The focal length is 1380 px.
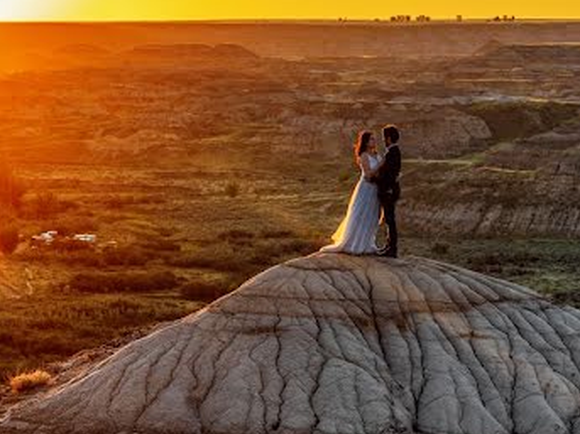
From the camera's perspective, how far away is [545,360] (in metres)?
19.5

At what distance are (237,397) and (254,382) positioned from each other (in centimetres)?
42

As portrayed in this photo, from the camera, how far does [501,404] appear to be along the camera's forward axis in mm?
18369

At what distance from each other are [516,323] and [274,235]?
57.2m

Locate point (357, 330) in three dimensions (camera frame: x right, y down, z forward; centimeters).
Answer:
(97, 162, 1964)

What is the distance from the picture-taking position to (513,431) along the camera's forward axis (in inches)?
707

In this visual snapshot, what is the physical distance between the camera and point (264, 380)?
18598 mm

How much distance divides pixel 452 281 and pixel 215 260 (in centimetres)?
4645

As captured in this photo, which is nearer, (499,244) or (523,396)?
(523,396)

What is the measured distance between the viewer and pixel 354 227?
70.0ft

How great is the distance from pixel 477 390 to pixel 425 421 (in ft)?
3.43

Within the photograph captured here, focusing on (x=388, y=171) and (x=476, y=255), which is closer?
(x=388, y=171)

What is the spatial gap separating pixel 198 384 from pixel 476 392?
375cm

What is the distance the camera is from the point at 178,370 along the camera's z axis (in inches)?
743

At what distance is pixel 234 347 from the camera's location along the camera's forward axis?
1928cm

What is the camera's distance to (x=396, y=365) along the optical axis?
749 inches

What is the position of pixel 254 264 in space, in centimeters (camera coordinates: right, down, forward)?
(-171, 229, 6649)

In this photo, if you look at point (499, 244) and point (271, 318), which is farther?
point (499, 244)

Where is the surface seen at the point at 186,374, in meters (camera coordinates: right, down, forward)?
(-1.41, 2.15, 18.80)

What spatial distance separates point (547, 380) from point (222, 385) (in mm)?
4469

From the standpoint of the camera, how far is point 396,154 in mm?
19995
